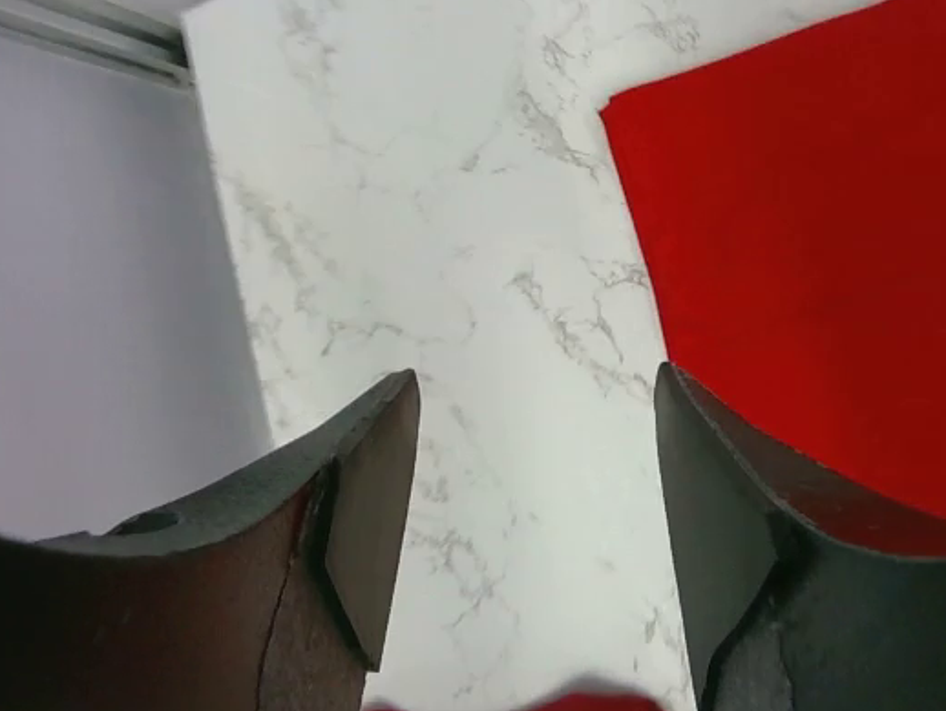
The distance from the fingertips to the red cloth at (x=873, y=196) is 25 centimeters.
